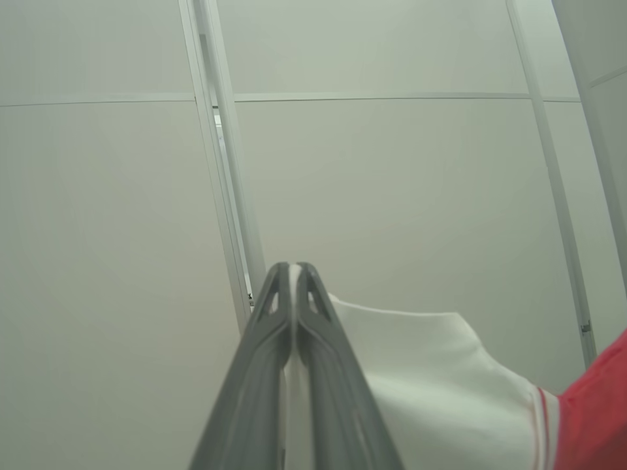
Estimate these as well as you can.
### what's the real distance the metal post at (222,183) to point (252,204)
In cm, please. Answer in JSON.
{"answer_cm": 7.4}

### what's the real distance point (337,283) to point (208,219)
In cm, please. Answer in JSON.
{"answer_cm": 31.5}

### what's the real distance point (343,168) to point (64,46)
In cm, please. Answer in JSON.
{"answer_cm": 58.5}

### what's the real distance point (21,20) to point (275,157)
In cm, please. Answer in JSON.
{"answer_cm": 50.7}

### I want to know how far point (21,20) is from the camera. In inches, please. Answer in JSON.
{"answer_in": 20.6}

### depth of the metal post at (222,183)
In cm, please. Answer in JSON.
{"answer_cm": 64.0}

